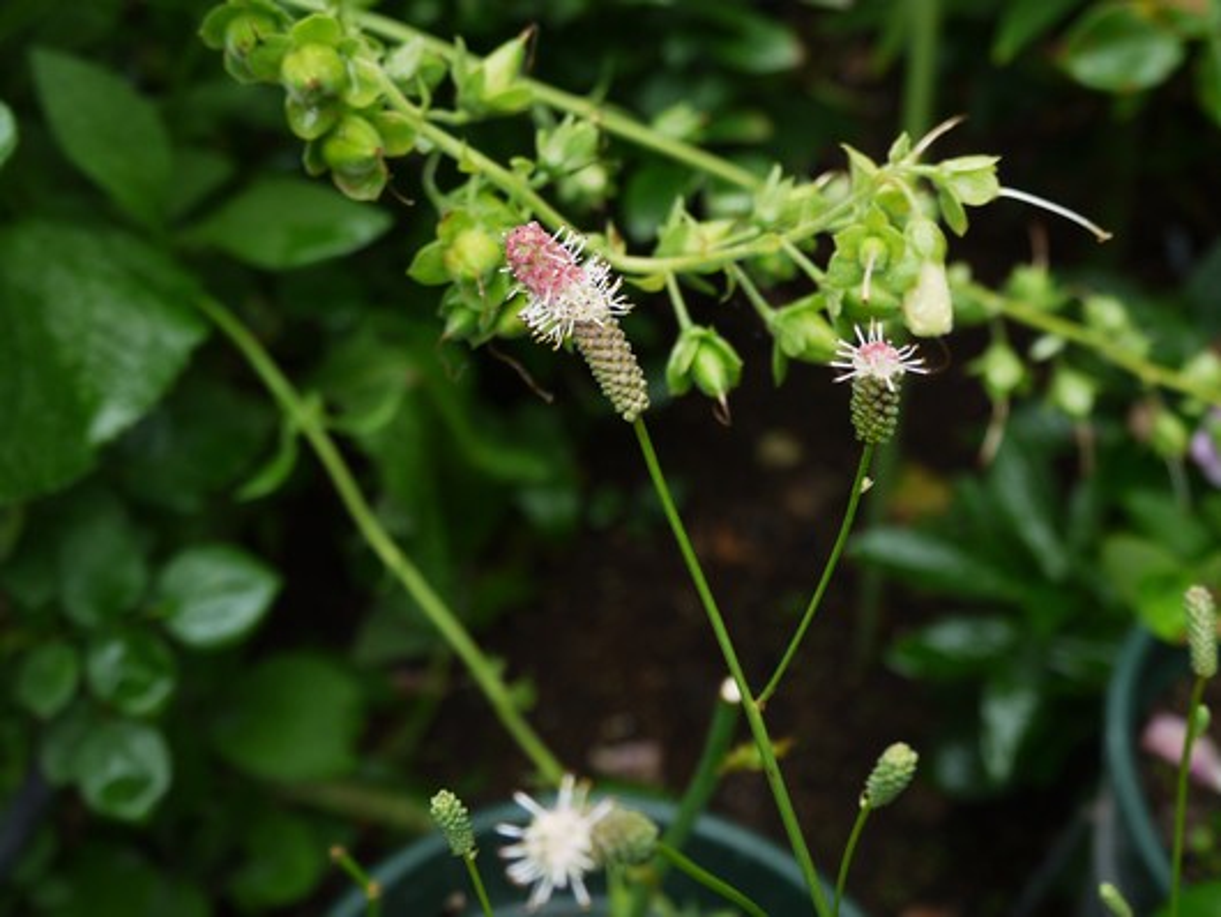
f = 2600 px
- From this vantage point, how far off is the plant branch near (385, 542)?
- 77.1 centimetres
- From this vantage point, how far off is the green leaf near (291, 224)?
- 80.7 centimetres
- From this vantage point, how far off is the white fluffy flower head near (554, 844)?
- 49.2 centimetres
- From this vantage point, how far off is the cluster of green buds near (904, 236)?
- 55.3 centimetres
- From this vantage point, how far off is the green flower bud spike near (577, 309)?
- 51.9 centimetres
